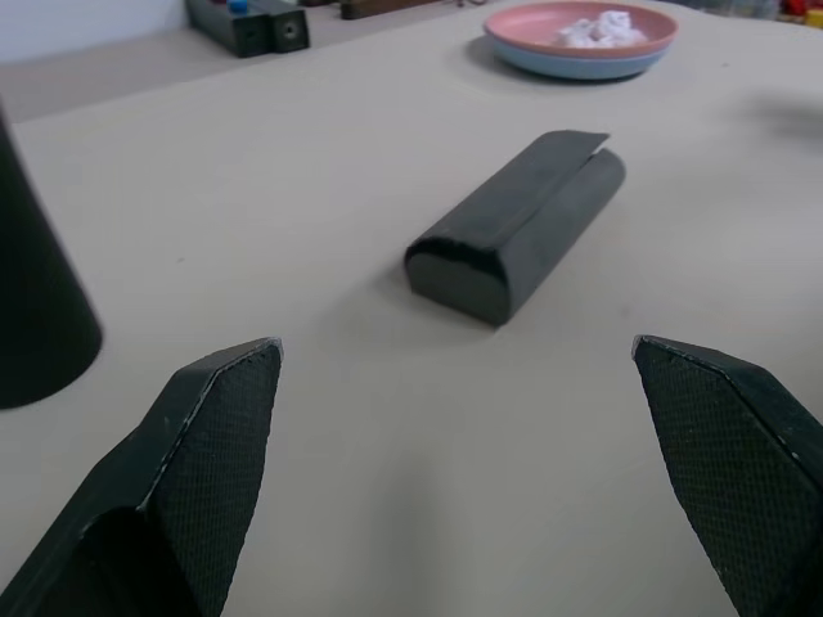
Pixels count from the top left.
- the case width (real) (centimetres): 6
